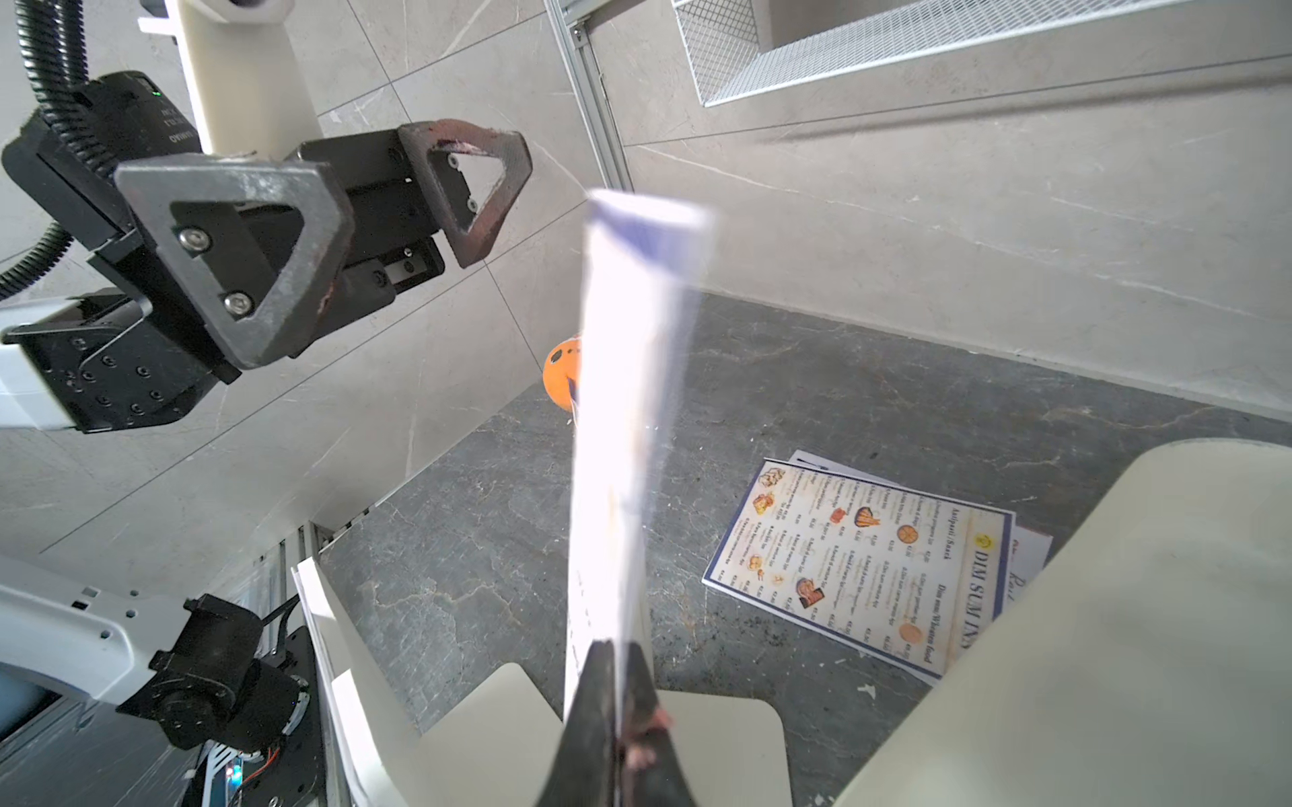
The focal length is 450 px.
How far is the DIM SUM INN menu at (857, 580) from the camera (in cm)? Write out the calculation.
Real size ≈ 13.9 cm
Edge pixels: (836, 639), (892, 485)
Apparent size = √((892 − 836)² + (639 − 485)²) = 164 px
Distance = focal length × real size / apparent size = 450 × 13.9 / 164 = 38.1 cm
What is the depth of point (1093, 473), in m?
0.353
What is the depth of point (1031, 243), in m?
0.414
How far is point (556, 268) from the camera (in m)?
0.829
